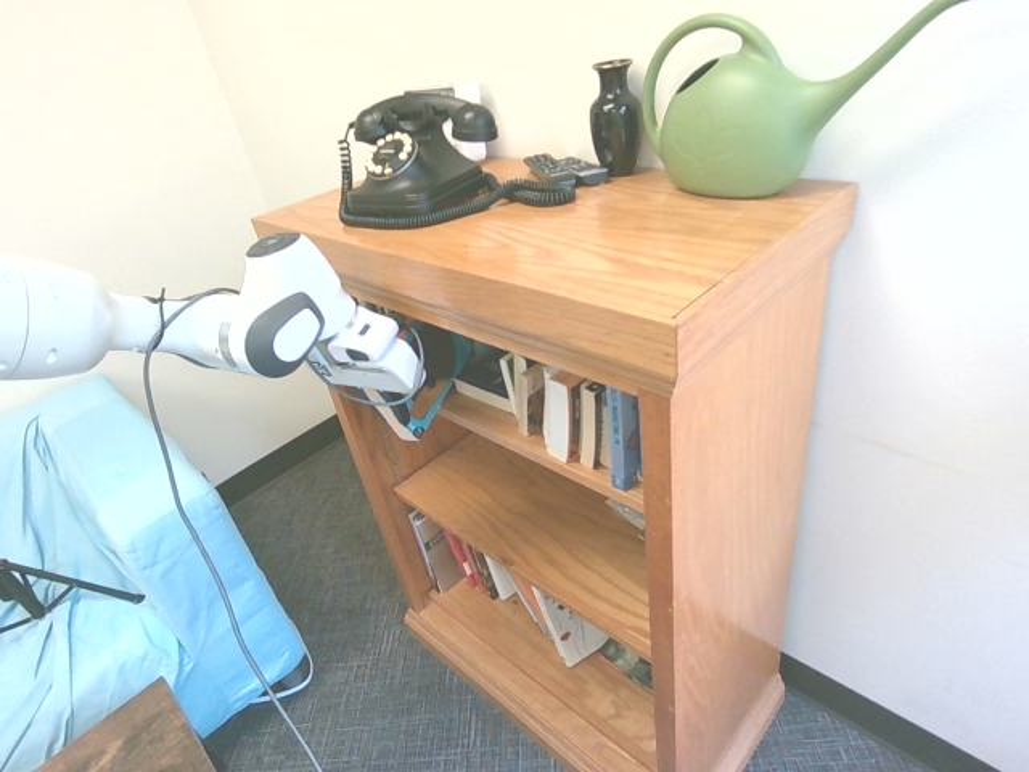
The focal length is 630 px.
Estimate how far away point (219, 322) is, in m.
0.735
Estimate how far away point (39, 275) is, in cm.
52.8
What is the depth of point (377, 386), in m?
0.896
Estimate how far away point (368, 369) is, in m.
0.871
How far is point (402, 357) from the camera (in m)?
0.838
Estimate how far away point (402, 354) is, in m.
0.839
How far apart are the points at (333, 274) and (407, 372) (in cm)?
15.6
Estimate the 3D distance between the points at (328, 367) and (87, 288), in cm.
37.6
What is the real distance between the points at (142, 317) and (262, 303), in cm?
13.0
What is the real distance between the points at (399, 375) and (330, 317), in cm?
11.4
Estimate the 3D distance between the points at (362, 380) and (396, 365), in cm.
9.5
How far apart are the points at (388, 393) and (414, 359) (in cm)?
9.0
